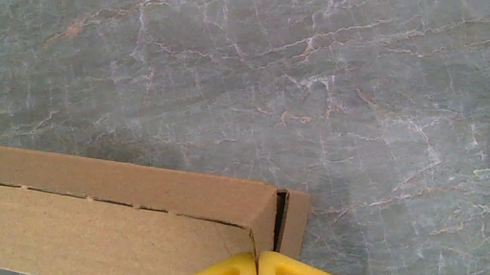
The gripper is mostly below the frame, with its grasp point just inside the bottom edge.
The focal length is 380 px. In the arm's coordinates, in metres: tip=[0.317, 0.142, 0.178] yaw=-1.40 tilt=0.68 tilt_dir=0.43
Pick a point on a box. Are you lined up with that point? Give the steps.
Box: pixel (122, 228)
Spot straight below the gripper: (307, 230)
Offset right in the picture ≈ -0.049 m
Offset up in the picture ≈ 0.008 m
Picture right, in the arm's axes = (cos(yaw), sin(yaw)) = (cos(-1.40), sin(-1.40)) = (0.170, -0.985)
Picture up, in the arm's axes = (-sin(yaw), cos(yaw)) = (0.985, 0.170)
Move = offset right × picture right + offset up × picture up = -0.049 × (0.170, -0.985) + 0.008 × (0.985, 0.170) = (0.000, 0.050) m
New position = tip + move = (0.317, 0.142) + (0.000, 0.050) = (0.317, 0.192) m
Distance to move = √(0.000² + 0.050²) = 0.050 m
Lined up (within 0.02 m)? 0.050 ≥ 0.02, so no
